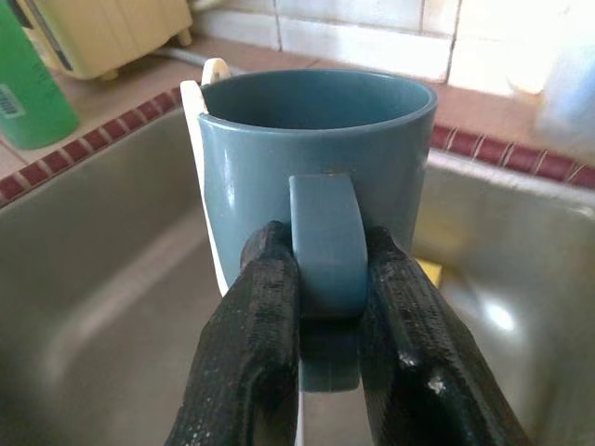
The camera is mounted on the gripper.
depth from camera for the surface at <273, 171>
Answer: 93 mm
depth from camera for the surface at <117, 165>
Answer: 355 mm
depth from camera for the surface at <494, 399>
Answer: 54 mm
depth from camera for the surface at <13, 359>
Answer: 326 mm
